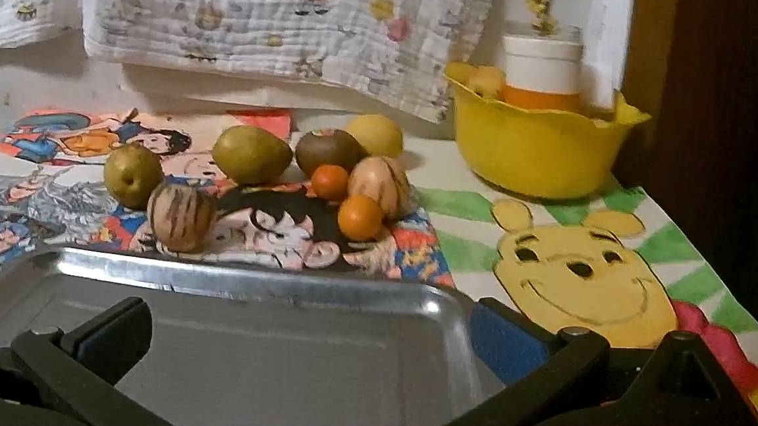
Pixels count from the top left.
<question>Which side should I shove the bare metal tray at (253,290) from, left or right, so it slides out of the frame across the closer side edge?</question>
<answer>right</answer>
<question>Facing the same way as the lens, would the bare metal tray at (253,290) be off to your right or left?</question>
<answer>left</answer>
